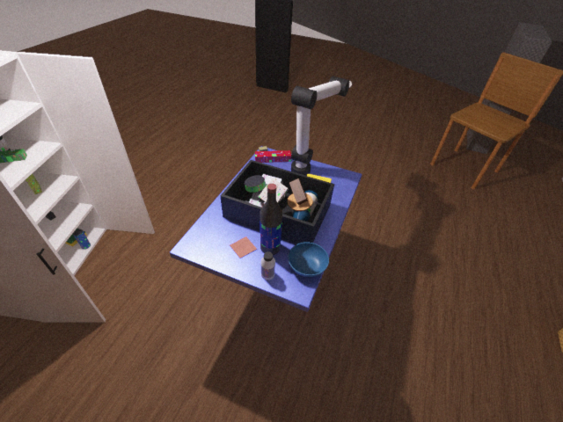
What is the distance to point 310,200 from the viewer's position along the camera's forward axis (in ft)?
4.240

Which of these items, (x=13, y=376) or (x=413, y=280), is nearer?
(x=13, y=376)

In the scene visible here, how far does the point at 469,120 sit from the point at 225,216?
211.4 centimetres

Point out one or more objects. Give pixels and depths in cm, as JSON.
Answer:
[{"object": "can", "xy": [255, 184], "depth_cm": 127.6}, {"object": "box", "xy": [273, 156], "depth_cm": 157.7}, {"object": "tile", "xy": [243, 247], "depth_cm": 120.8}, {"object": "block", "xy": [298, 192], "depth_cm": 126.7}]

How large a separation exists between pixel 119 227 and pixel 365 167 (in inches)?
76.05

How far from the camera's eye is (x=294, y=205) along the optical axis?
127.8 centimetres

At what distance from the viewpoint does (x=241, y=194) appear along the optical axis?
1.400 meters

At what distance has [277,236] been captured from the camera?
112.7 cm

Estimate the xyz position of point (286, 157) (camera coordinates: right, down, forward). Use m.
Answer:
(0.024, -0.262, 1.589)

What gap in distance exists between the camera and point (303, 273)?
3.552 ft

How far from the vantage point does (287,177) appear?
54.11 inches

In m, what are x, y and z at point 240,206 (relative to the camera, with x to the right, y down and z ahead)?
(-0.155, -0.018, 1.226)

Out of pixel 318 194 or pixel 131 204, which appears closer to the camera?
pixel 318 194

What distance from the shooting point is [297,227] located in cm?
117.5

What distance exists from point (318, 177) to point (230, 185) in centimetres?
42.4

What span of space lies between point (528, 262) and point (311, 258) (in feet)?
5.658

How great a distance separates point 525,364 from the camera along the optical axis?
5.273 feet

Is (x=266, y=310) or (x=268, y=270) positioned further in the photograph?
(x=266, y=310)
